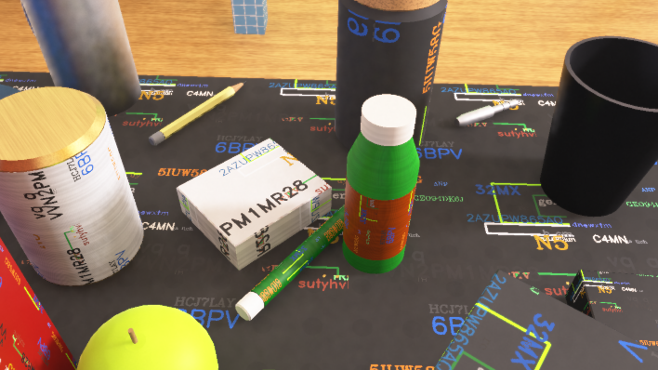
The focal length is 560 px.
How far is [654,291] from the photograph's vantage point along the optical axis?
0.34m

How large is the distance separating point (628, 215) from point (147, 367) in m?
0.35

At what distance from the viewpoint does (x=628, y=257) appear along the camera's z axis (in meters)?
0.39

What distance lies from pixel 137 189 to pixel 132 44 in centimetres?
201.4

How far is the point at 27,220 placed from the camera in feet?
1.04

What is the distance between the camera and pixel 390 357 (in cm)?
33.5

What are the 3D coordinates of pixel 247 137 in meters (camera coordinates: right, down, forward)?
(-0.069, -0.041, 0.478)

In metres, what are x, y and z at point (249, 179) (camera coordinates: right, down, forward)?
(-0.057, -0.004, 0.402)

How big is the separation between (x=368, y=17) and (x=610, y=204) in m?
0.22

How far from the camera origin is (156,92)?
521 millimetres

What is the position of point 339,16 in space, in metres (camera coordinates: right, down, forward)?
(0.008, -0.120, 0.397)

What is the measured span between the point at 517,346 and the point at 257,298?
17.6 cm

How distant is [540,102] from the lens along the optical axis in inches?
20.46

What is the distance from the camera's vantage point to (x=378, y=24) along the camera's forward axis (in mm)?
371

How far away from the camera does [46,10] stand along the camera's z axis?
1.378 ft

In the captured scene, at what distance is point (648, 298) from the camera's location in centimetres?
33.2

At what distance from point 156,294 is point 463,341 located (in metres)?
0.22
